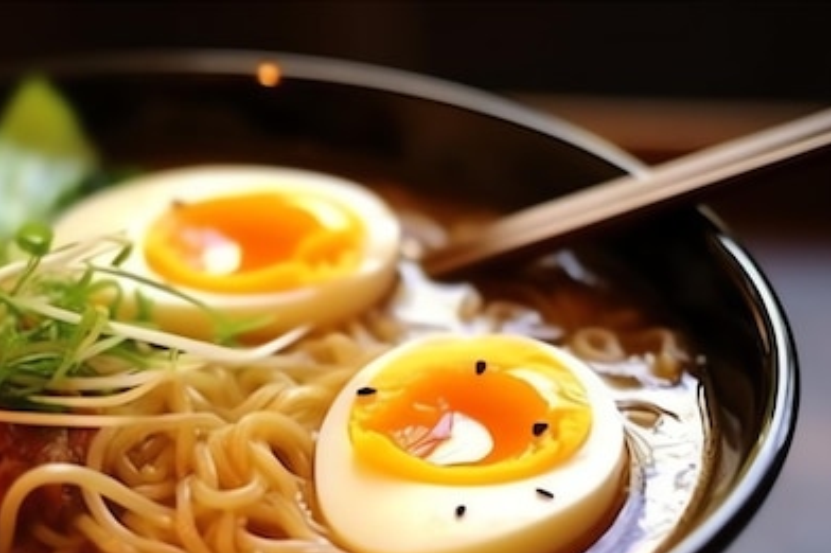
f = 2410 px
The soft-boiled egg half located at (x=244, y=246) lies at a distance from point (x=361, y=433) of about 7.0 centimetres.
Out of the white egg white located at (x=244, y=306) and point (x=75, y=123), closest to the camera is the white egg white located at (x=244, y=306).
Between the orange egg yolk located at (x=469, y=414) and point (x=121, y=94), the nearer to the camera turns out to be the orange egg yolk located at (x=469, y=414).
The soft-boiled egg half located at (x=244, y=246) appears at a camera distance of 41.8 centimetres.
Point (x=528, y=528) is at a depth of 34.2 centimetres.
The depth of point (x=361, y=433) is 35.9 centimetres.
